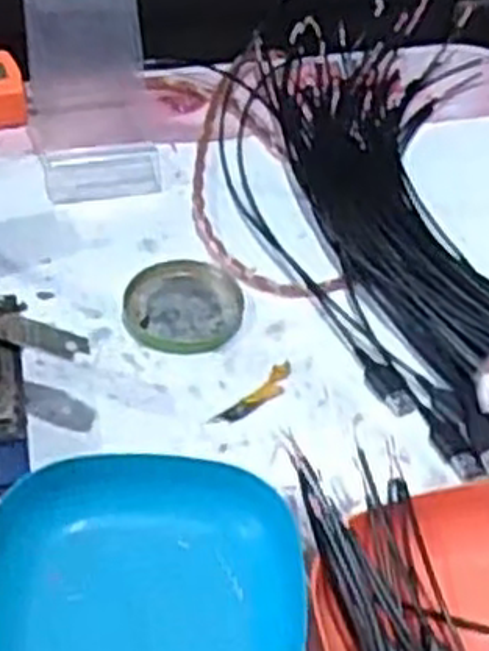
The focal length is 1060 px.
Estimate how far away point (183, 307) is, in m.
0.606
